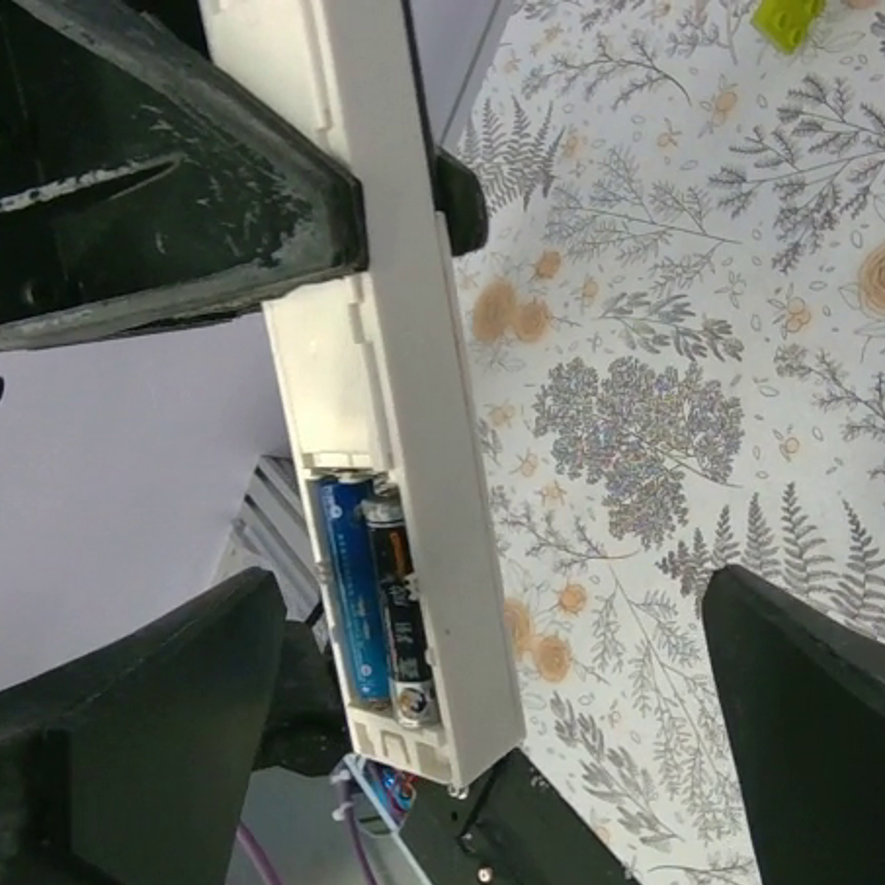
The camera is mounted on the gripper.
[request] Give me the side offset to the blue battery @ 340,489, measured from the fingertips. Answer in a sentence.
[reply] The left-right offset of the blue battery @ 340,489 with respect to the end effector is 26 mm to the left.
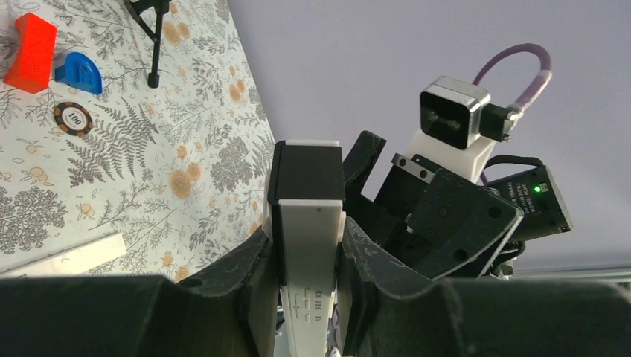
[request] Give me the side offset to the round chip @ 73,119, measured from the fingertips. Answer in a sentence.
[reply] The left-right offset of the round chip @ 73,119 with respect to the end effector is 279 mm to the left.
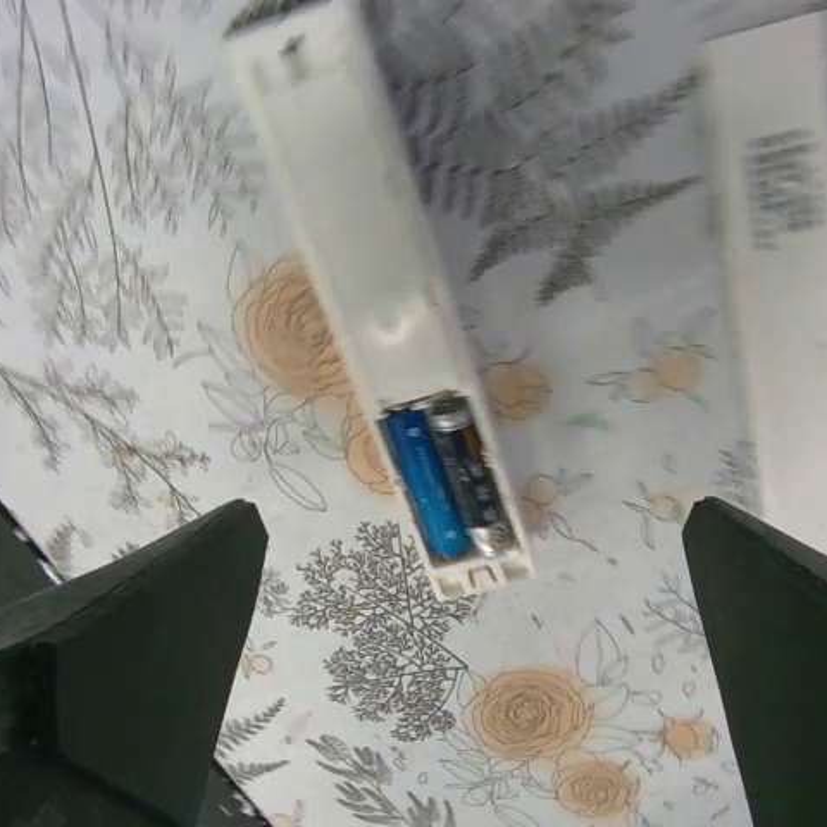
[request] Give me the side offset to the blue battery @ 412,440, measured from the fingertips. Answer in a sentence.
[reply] The left-right offset of the blue battery @ 412,440 with respect to the end effector is 16 mm to the left.
